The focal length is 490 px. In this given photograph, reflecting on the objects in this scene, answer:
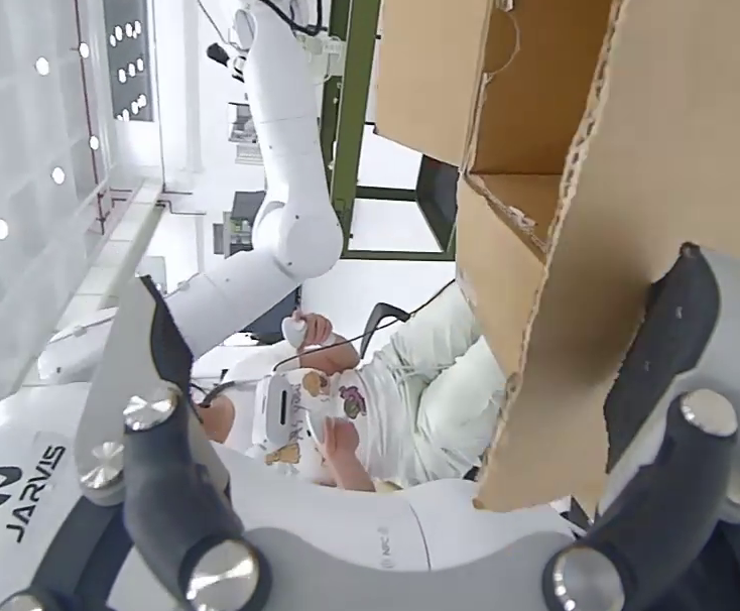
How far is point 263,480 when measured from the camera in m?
0.474

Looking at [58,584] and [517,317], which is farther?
[517,317]

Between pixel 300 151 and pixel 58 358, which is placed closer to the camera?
pixel 58 358

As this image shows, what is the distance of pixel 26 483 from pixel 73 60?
7936 millimetres

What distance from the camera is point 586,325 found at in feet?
0.385

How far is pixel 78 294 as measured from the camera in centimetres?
646.4

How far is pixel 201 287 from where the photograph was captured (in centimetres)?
60.3

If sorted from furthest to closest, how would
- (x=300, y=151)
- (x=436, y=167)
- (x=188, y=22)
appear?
(x=188, y=22)
(x=436, y=167)
(x=300, y=151)

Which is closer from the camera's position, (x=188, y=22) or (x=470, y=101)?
(x=470, y=101)

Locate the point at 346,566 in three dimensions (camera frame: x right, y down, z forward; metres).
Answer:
(-0.003, 0.033, 0.065)

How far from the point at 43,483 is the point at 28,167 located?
691.4cm

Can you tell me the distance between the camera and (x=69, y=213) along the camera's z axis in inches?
260.70

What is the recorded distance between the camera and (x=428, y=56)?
401 mm

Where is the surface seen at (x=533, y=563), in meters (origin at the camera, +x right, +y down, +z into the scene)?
(0.021, 0.033, 0.062)

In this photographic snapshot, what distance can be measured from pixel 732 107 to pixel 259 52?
0.580 metres

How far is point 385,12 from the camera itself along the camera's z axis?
16.50 inches

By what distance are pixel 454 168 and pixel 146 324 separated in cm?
123.0

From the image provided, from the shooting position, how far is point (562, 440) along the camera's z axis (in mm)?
141

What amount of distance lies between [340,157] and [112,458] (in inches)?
37.76

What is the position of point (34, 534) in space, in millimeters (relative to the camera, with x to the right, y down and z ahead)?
(-207, 141, 321)

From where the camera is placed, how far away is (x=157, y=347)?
4.00 inches

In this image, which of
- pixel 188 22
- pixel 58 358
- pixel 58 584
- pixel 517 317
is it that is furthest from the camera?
pixel 188 22

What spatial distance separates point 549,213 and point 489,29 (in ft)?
0.504
